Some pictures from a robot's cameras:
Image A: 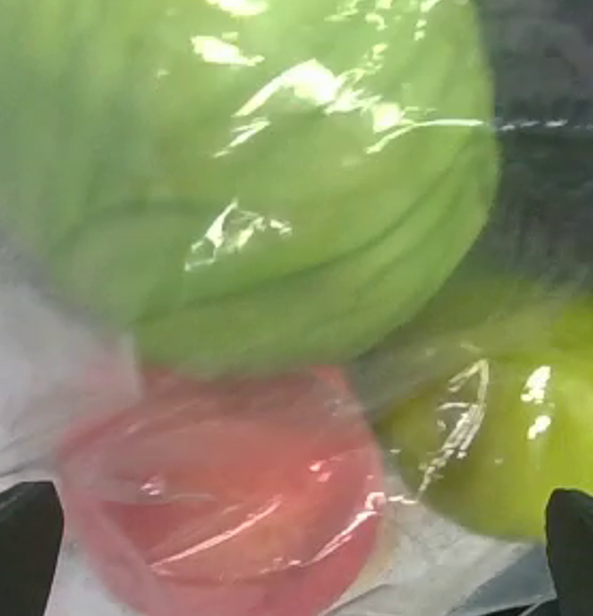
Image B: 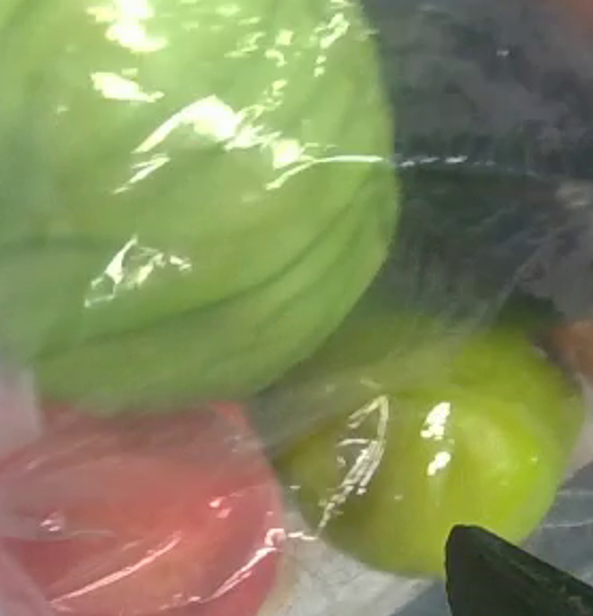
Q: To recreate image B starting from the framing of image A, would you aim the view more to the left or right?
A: right
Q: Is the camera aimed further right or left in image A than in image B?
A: left
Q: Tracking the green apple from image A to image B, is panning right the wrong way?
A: yes
